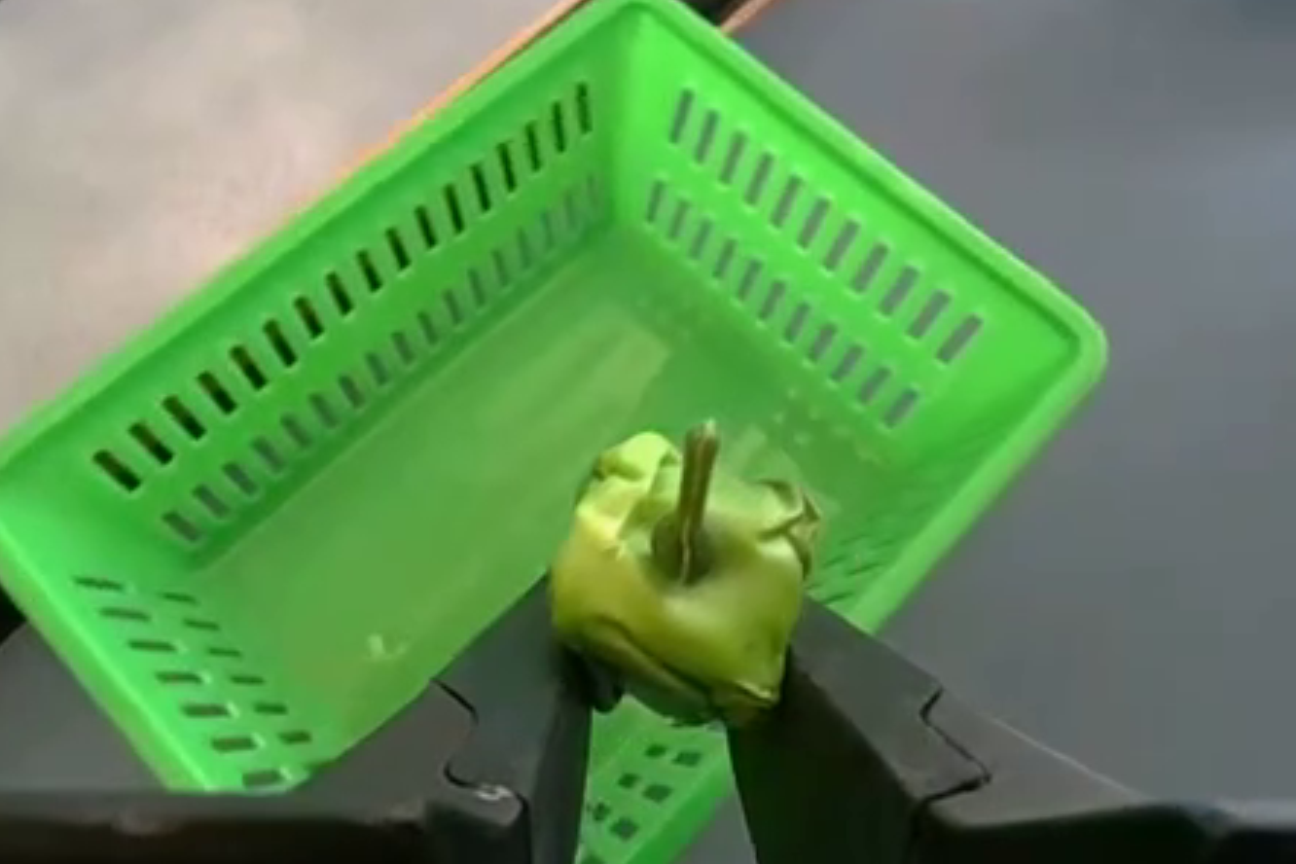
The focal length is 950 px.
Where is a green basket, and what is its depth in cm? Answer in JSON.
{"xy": [512, 436], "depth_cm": 20.2}
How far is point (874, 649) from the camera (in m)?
0.083
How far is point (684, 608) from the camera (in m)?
0.081
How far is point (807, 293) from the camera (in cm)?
19.4
